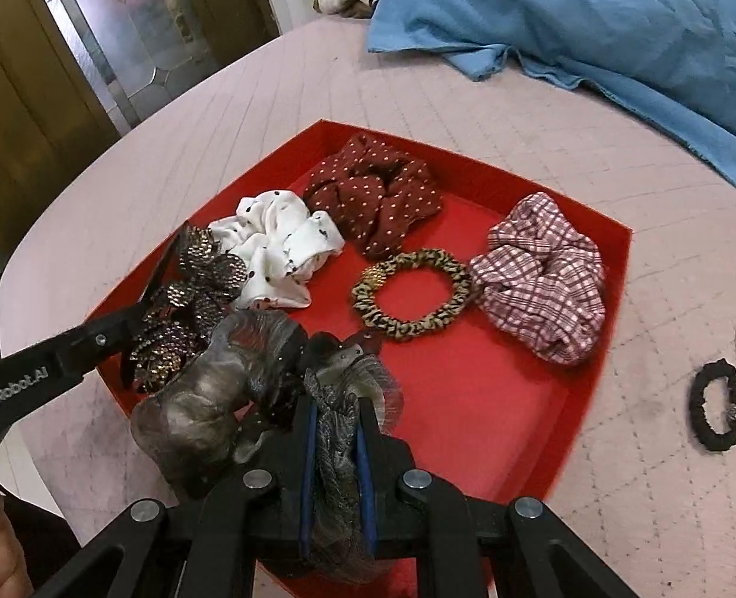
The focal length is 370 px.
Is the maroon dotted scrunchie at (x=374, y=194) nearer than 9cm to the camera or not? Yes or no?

No

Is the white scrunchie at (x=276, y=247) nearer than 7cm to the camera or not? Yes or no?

No

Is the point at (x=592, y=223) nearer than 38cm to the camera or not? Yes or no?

Yes

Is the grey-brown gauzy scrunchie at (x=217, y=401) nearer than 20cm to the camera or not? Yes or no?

Yes

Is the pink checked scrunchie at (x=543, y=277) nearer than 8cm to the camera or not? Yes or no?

No

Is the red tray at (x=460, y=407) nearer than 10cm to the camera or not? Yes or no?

No

